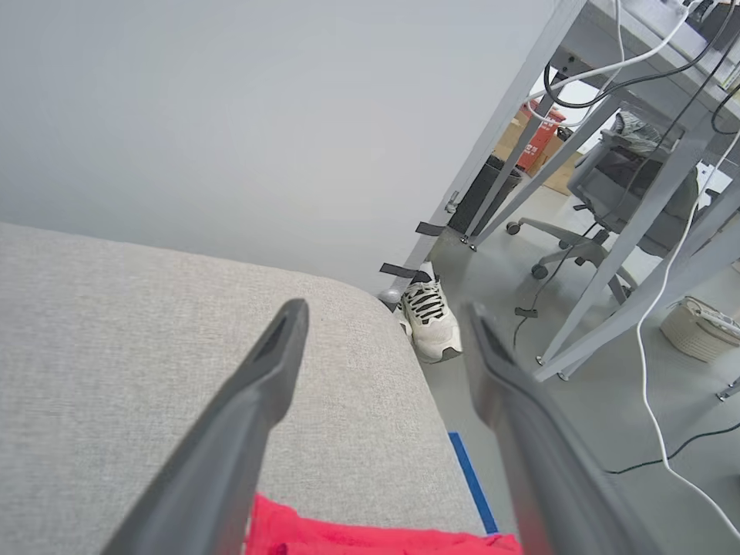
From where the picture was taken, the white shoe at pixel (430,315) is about 86.1 cm away.
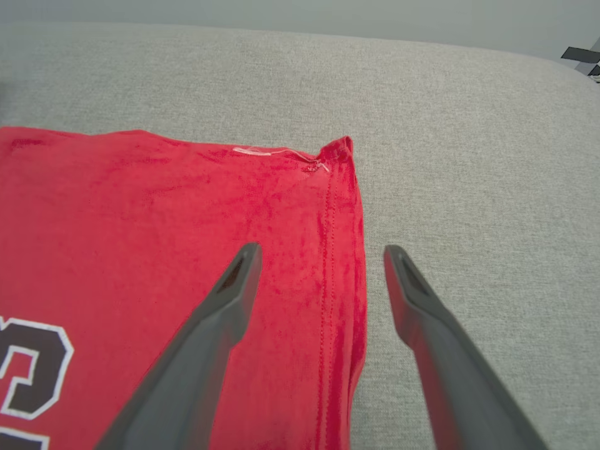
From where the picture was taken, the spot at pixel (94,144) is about 19.7 cm away.
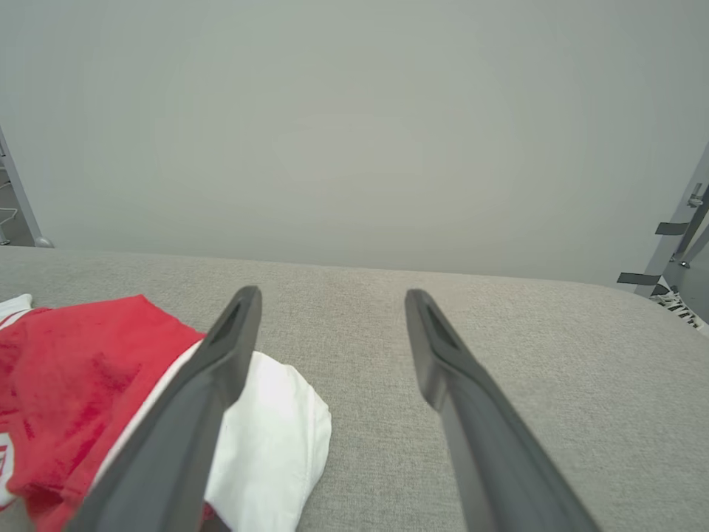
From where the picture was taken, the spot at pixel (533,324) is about 35.1 cm away.
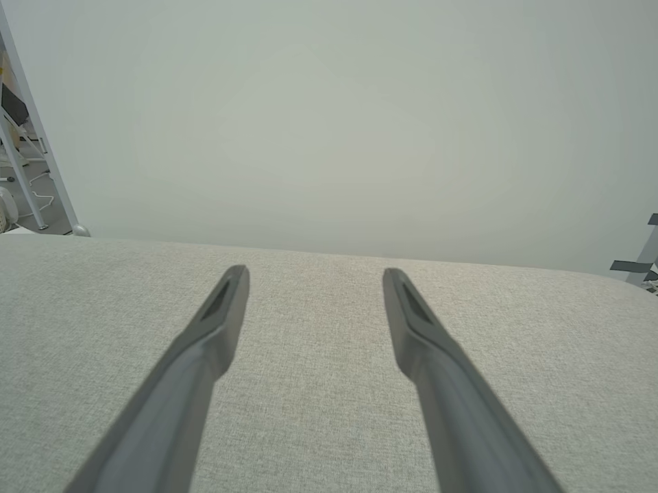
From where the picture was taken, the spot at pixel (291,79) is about 50.9 cm away.
